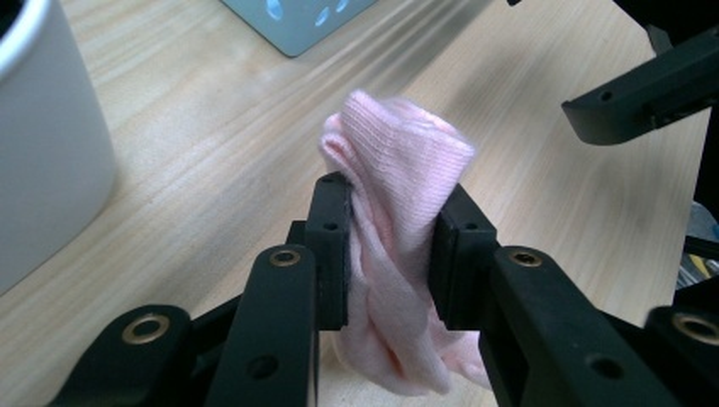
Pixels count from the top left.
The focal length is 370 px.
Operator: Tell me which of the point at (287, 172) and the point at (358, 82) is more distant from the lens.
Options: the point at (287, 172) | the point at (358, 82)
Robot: the point at (358, 82)
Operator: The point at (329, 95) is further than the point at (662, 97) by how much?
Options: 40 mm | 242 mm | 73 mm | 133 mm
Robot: 73 mm
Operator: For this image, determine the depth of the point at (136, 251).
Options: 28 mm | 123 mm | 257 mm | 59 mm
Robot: 123 mm
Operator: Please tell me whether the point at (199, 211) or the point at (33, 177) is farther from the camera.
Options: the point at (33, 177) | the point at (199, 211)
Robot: the point at (199, 211)
